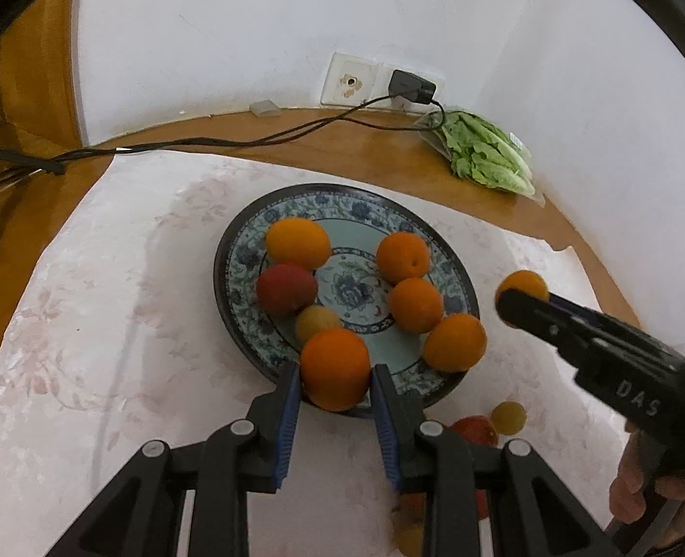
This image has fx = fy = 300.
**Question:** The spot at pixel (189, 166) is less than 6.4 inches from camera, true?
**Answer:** No

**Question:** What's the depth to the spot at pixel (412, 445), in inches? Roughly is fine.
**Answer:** About 3 inches

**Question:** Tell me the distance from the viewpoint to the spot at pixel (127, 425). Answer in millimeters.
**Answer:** About 104 millimeters

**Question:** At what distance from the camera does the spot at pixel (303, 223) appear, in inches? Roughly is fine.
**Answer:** About 7 inches

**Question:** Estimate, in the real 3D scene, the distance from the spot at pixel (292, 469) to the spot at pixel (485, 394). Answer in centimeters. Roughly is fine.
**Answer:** About 14 centimeters

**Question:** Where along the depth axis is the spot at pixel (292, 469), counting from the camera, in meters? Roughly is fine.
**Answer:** About 0.12 meters

